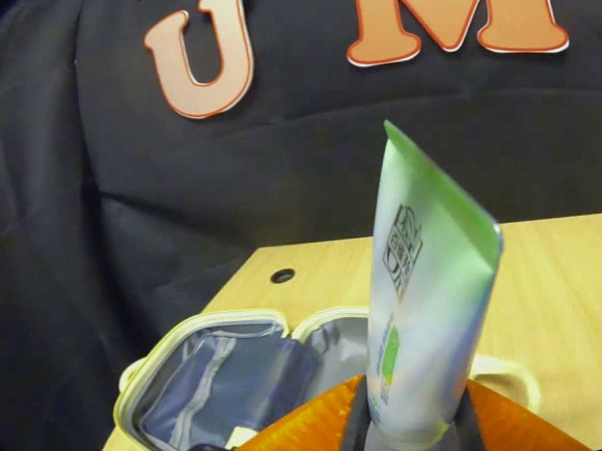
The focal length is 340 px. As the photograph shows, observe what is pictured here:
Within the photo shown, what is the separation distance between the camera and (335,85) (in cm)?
52.8

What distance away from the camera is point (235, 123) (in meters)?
0.645

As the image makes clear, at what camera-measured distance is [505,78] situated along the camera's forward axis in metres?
0.425

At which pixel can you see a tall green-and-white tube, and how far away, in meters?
[426, 293], 0.078 meters

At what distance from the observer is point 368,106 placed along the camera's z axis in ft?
1.740

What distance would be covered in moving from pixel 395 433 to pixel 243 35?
669 millimetres

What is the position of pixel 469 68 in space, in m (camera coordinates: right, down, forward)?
(0.254, -0.305, 0.444)

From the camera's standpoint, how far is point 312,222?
2.343ft

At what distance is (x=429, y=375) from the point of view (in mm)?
84

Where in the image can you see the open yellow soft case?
(207, 370)

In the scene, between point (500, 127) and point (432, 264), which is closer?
point (432, 264)

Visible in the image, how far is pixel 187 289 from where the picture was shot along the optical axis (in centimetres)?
95.1

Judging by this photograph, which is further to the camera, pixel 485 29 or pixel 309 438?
pixel 485 29

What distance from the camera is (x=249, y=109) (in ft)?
2.019

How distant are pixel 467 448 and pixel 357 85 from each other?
567mm

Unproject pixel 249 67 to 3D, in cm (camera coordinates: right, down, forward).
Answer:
(-12.1, -33.1, 56.6)

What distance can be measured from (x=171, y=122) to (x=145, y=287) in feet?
1.924

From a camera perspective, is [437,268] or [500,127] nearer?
[437,268]

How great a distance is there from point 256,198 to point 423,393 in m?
0.669
